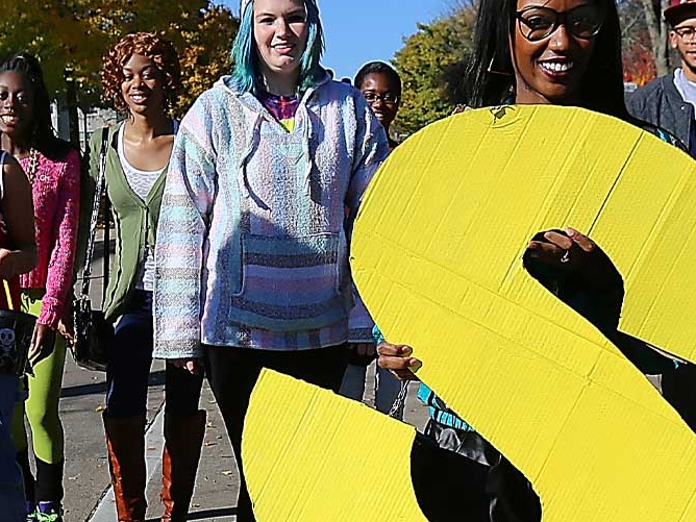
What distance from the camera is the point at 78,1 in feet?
103

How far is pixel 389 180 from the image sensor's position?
2.08 metres

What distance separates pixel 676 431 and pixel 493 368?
12.5 inches

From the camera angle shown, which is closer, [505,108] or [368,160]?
[505,108]

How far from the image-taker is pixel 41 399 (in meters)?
4.94

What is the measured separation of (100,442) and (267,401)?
17.5ft

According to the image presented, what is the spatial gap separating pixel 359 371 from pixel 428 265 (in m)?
1.74

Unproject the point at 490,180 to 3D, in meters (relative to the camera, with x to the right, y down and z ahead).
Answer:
(0.24, -0.14, 2.10)

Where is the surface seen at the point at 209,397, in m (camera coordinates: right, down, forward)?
(-0.99, 0.97, 8.69)

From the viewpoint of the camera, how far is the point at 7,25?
24.6 meters

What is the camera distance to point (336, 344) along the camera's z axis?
3.42 metres

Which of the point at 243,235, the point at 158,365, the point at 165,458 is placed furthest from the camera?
the point at 158,365

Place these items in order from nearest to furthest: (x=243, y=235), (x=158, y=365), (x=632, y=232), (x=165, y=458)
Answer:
(x=632, y=232) → (x=243, y=235) → (x=165, y=458) → (x=158, y=365)

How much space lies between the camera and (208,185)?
11.2 ft

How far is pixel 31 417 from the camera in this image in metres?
4.98

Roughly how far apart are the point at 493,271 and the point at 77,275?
132 inches

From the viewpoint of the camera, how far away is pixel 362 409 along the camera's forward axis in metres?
2.13

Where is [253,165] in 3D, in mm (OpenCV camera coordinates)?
(-257, -257, 3318)

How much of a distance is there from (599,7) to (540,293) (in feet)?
2.05

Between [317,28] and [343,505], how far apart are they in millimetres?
1701

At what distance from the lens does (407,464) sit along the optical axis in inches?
82.7

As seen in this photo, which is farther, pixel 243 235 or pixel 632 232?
pixel 243 235
